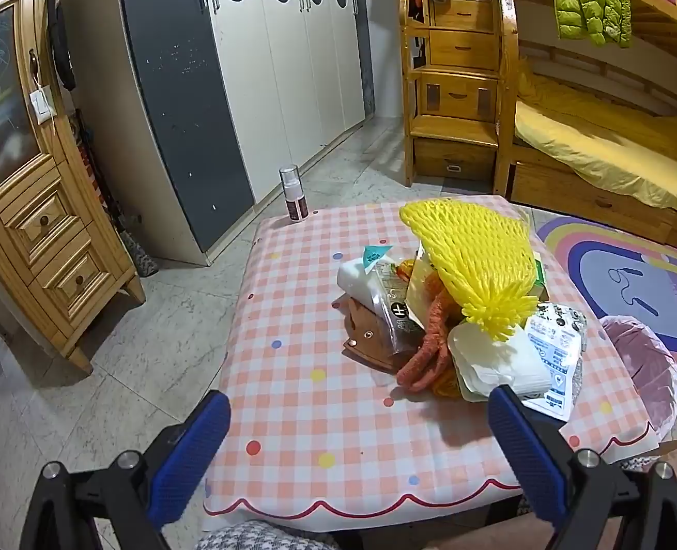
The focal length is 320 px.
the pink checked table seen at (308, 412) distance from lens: 0.28 metres
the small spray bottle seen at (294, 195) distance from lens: 0.52 metres
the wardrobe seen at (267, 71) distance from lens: 1.25 metres
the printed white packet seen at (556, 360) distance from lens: 0.24 metres
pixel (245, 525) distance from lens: 0.20 metres
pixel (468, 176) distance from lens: 1.45 metres
